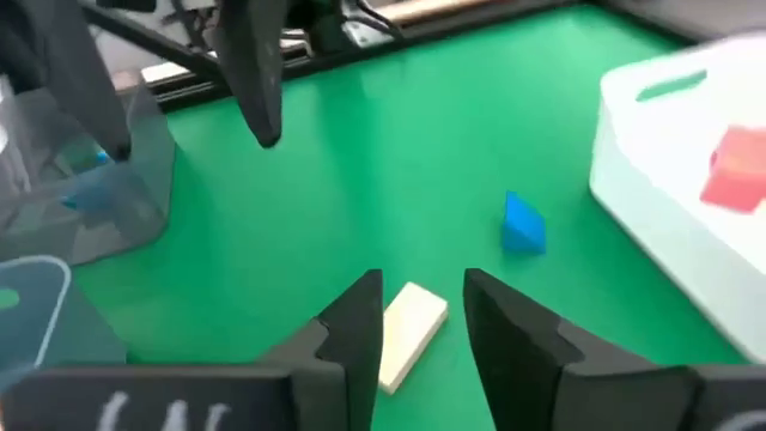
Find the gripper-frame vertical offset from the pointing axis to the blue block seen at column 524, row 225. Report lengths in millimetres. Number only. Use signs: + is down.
41

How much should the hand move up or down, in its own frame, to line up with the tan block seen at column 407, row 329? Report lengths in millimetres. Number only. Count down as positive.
88

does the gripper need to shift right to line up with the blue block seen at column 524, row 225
Yes.

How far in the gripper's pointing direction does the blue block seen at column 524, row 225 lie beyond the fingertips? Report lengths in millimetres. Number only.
149

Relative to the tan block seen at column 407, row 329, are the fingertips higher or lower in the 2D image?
Higher.

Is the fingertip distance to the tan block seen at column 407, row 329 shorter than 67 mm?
No.

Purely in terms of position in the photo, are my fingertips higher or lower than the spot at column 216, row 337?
Higher.

